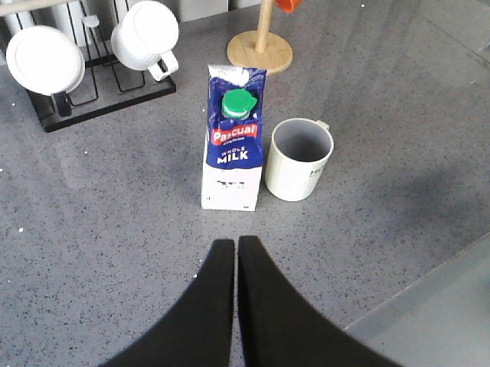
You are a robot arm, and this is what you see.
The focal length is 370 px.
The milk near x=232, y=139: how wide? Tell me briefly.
Best guess: 6.3 centimetres.
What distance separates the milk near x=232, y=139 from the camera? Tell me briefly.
41.4 centimetres, roughly.
